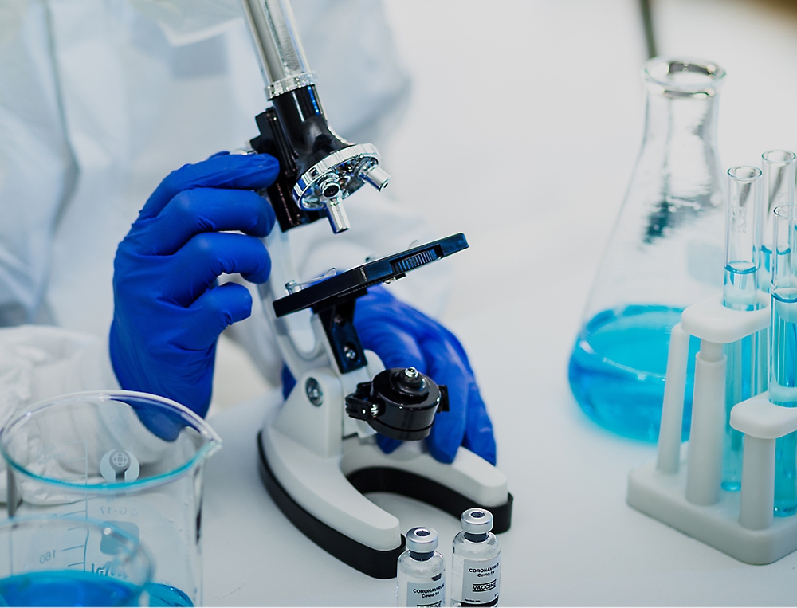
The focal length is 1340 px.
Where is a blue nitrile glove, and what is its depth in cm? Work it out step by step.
Position in the image: (188, 274)
Edge pixels: (145, 391), (233, 154)
Apparent size = sqrt((233 - 145)^2 + (391 - 154)^2) = 253 px
Real size: about 10.3 cm
Distance from the camera = focal length * real size / apparent size = 1340 * 10.3 / 253 = 54.6 cm
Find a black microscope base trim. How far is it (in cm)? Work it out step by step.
Position in the image: (365, 485)
Edge pixels: (276, 504), (511, 516)
Apparent size = sqrt((511 - 276)^2 + (516 - 504)^2) = 235 px
Real size: about 9.6 cm
Distance from the camera = focal length * real size / apparent size = 1340 * 9.6 / 235 = 54.7 cm
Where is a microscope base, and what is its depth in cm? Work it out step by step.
Position in the image: (372, 472)
Edge pixels: (267, 488), (511, 500)
Apparent size = sqrt((511 - 267)^2 + (500 - 488)^2) = 244 px
Real size: about 9.9 cm
Distance from the camera = focal length * real size / apparent size = 1340 * 9.9 / 244 = 54.4 cm
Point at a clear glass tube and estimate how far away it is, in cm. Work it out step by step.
Position in the image: (741, 300)
Edge pixels: (734, 491), (746, 166)
Apparent size = sqrt((746 - 734)^2 + (491 - 166)^2) = 325 px
Real size: about 12.6 cm
Distance from the camera = focal length * real size / apparent size = 1340 * 12.6 / 325 = 52.0 cm
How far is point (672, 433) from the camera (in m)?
0.545
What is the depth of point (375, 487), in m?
0.568
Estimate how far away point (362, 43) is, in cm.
76.5
